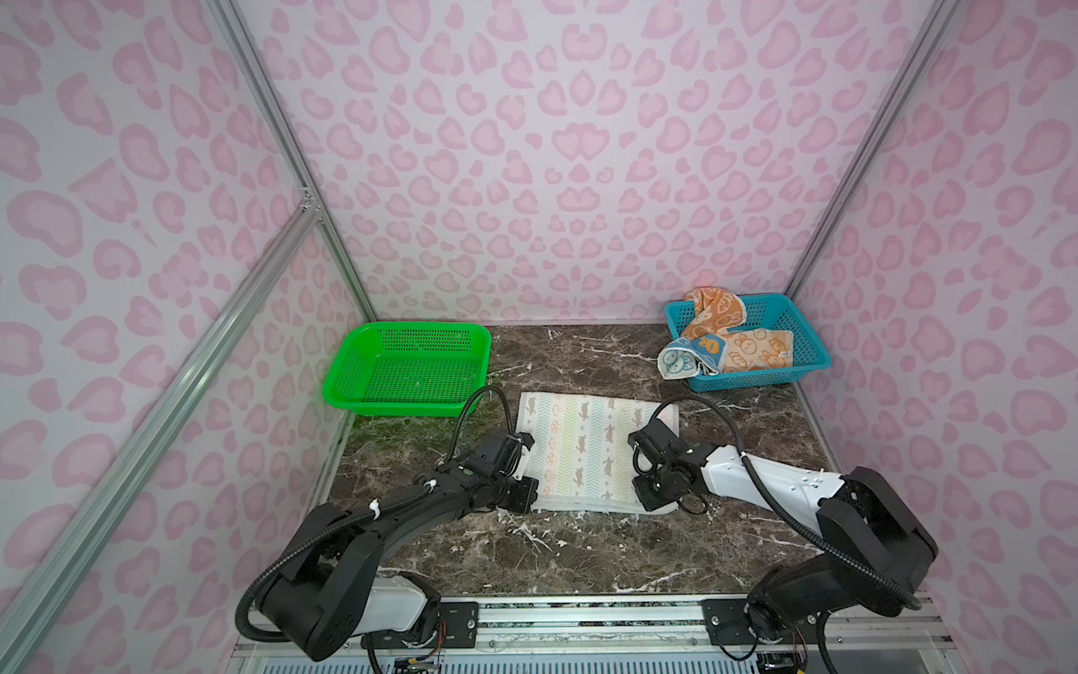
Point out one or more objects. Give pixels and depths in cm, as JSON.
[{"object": "orange patterned towel", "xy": [711, 314], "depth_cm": 111.7}, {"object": "blue patterned towel", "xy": [681, 358], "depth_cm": 100.0}, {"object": "green plastic basket", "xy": [397, 369], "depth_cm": 111.8}, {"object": "teal plastic basket", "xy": [782, 311], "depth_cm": 115.2}, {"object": "aluminium frame diagonal bar", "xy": [274, 264], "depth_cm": 79.2}]
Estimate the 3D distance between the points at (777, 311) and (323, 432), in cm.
122.8
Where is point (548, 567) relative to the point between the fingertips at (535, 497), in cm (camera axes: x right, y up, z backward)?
2.8, -11.7, 5.7
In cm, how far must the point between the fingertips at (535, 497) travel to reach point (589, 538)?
13.6
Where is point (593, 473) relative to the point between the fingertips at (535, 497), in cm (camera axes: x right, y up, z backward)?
12.5, 3.5, -5.6
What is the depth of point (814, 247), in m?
1.046
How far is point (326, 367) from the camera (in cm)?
103.1
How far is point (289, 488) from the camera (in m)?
0.885
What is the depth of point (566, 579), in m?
0.799
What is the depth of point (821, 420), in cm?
106.7
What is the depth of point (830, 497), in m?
0.469
